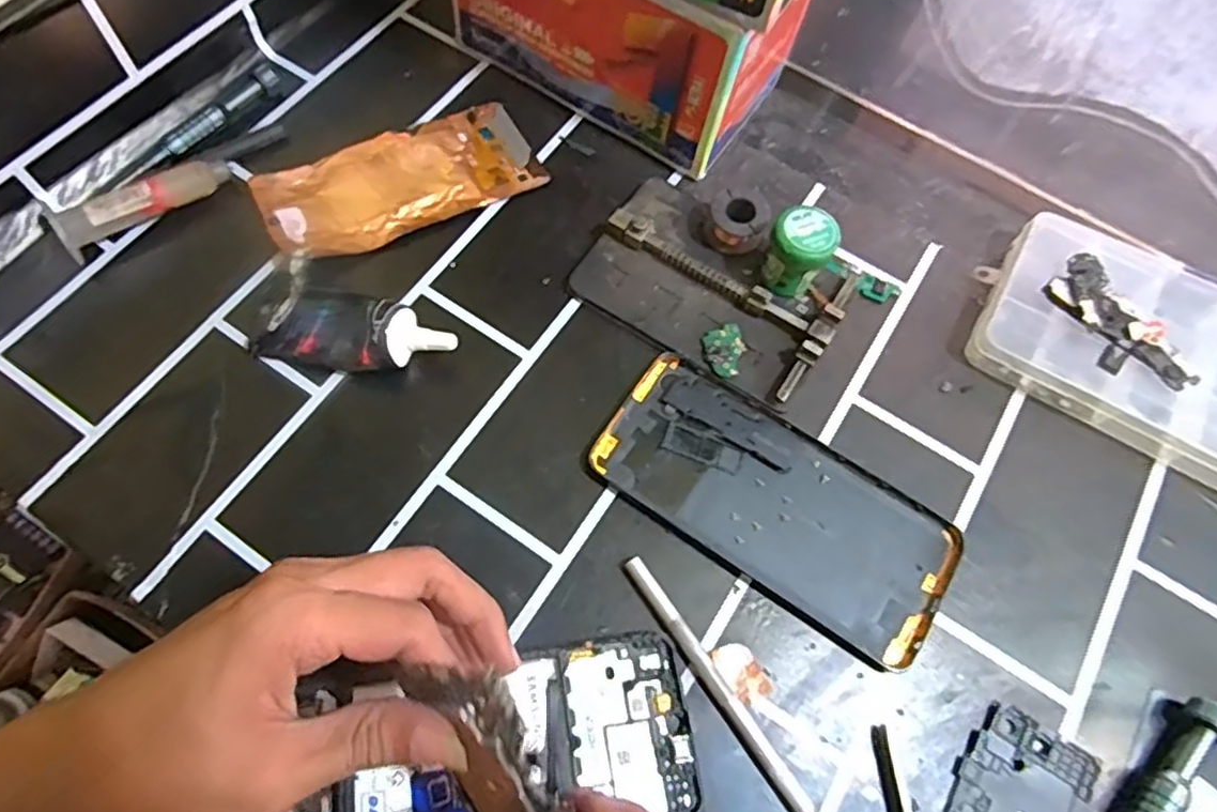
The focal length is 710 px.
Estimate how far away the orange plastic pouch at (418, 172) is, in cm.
39.5
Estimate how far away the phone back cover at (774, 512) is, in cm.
32.9
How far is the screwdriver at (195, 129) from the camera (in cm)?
39.5
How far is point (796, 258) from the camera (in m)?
0.344
